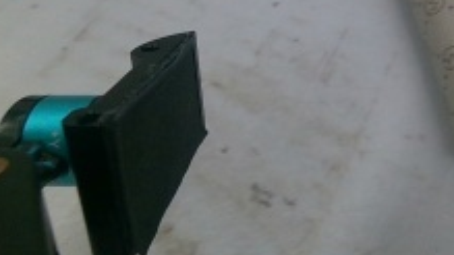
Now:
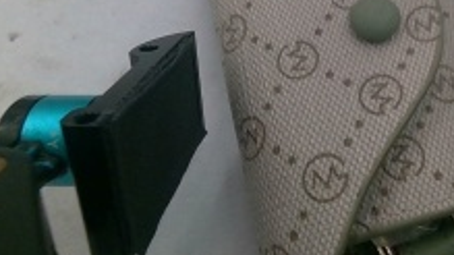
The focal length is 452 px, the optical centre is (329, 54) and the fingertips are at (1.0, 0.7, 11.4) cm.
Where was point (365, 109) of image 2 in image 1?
out of view
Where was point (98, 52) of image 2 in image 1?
[329, 18]
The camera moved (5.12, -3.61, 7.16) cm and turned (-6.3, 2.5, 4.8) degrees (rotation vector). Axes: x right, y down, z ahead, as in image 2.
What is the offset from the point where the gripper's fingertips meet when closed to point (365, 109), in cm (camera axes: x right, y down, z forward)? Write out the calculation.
Match in image 1: out of view, so can't triangulate
Estimated depth ~ 8.4 cm
Right of the camera = (x - centre x) * depth / focal length = (365 - 329) * 8.4 / 452 = 0.7 cm
Down from the camera = (y - centre y) * depth / focal length = (109 - 54) * 8.4 / 452 = 1.0 cm
From the fingertips = (right, down, depth) - fingertips = (0.7, 1.0, 8.4) - (1.0, 0.7, 11.4) = (-0.3, 0.3, -3.0) cm
Between the fingers? maybe
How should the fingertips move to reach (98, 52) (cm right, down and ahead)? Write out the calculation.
Match in image 1: (329, 18)
Lens distortion: small
Without the rotation = (329, 18) rotated by (6.3, -2.5, -4.8) degrees = (304, -32)
Disparity in x = 304 - 98 = 206 px
Pixels from centre = 304 - 329 = -25 px
Depth = (focal length * move right - pixels from centre * move ahead) / disparity = (452 * 5.12 - (-25) * 7.16) / 206 = (2314.24 - (-179)) / 206 = 2493.24 / 206 = 12.1 cm
Right of the camera = (x - centre x) * depth / focal length = (98 - 329) * 12.1 / 452 = -6.2 cm
Down from the camera = (y - centre y) * depth / focal length = (52 - 54) * 12.1 / 452 = -0.1 cm
From the fingertips = (right, down, depth) - fingertips = (-6.2, -0.1, 12.1) - (1.0, 0.7, 11.4) = (-7.2, -0.8, 0.7) cm
Between the fingers? no
